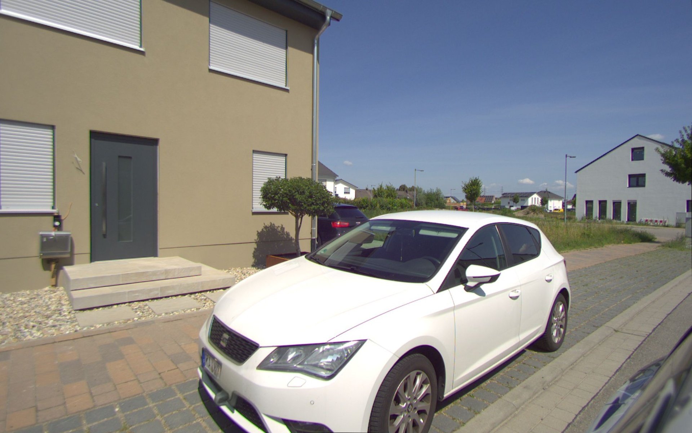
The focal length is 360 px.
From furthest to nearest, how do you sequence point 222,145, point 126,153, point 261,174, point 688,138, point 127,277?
1. point 688,138
2. point 261,174
3. point 222,145
4. point 126,153
5. point 127,277

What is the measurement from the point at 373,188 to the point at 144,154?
59.6 metres

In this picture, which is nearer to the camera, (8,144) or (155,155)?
(8,144)

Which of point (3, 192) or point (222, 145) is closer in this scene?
point (3, 192)

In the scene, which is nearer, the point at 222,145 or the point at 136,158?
the point at 136,158

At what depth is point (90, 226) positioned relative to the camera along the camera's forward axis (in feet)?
20.0

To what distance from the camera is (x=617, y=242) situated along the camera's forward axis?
17082 mm

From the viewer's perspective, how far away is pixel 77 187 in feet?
19.5

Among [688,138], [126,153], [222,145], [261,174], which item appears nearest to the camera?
[126,153]

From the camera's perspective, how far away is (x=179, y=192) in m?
7.05

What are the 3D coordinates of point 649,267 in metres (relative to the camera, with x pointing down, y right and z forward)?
(1.45, 8.49, 9.85)

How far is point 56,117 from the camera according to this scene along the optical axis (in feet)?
18.9

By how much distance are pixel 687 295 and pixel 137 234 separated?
10.4 metres

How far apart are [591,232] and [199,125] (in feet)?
59.0

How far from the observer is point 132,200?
6631 mm

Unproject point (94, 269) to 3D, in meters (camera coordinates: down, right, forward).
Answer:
(0.85, -3.81, 5.52)

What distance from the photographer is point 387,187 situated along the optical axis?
258 ft

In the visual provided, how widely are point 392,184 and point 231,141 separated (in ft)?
239

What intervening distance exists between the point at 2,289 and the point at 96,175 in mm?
2091

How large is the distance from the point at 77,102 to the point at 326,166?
50.7 m

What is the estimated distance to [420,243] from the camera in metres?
3.96

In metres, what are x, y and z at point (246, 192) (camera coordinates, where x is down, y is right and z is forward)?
(-0.42, -2.13, 8.00)

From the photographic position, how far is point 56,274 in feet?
18.7
